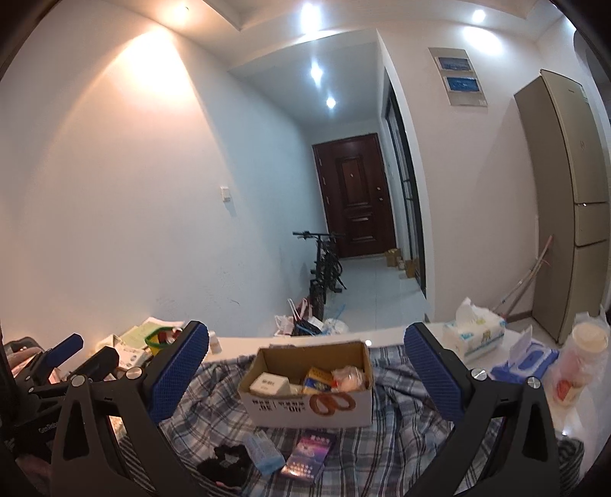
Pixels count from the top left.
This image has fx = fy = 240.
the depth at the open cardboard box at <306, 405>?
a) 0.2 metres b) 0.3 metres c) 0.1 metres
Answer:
b
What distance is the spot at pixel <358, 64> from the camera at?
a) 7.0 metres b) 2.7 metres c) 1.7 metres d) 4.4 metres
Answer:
c
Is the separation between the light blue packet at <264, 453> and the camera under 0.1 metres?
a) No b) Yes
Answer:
a
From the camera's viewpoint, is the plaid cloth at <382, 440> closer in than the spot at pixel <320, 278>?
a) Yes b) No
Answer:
a
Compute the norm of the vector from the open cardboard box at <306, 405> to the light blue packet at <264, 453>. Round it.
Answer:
0.1 metres
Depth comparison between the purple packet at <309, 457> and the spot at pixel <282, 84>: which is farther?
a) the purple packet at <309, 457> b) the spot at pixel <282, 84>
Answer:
b
